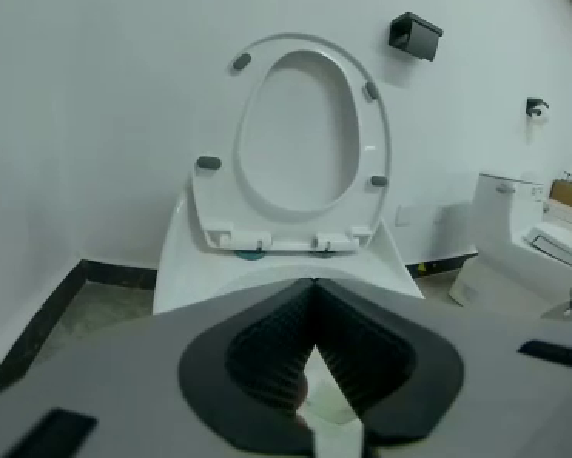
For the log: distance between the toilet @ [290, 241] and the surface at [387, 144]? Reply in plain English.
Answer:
Somewhere around 27.2 cm.
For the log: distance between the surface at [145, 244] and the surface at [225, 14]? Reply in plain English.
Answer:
Somewhere around 79.0 cm.
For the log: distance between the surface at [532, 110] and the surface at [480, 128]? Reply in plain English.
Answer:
Somewhere around 57.8 cm.
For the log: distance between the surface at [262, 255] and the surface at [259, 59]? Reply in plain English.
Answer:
Somewhere around 35.0 cm.
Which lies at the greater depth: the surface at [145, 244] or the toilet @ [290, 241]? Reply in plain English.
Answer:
That's the surface at [145, 244].
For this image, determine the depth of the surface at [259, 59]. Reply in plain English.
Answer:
33.7 cm from the camera.
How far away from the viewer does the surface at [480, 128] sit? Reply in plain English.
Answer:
Estimated at 81.2 cm.
